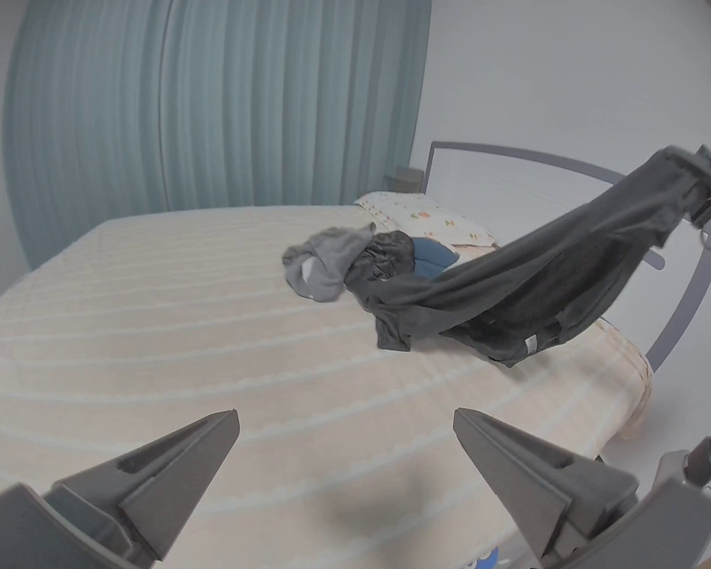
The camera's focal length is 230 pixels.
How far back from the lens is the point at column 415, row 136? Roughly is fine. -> Estimated at 153 centimeters.
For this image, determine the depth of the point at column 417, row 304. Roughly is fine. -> The depth is 38 centimeters.
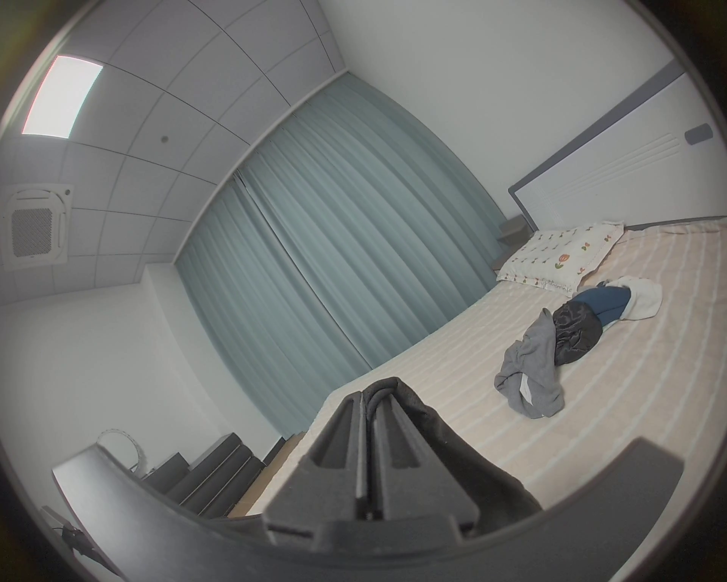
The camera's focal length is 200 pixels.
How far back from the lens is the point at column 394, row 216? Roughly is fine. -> Estimated at 152 centimeters.
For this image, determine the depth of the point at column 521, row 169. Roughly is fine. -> The depth is 84 centimeters.
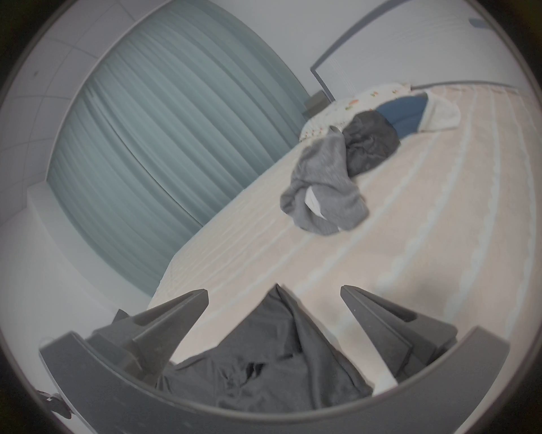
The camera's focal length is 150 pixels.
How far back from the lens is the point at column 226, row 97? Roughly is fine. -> Estimated at 105 centimeters.
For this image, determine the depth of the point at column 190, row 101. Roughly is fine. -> The depth is 99 centimeters.
